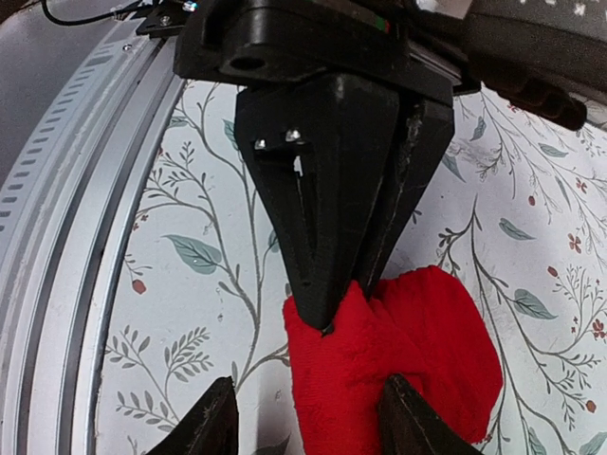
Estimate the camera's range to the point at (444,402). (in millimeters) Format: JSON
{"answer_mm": 103}
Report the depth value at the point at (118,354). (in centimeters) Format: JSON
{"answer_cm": 12.1}
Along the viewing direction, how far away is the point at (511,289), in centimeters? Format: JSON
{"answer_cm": 14.4}
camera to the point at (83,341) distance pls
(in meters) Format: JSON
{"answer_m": 0.122}
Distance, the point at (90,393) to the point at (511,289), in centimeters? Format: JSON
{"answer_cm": 21.2}
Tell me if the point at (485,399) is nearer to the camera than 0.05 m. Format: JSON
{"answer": false}
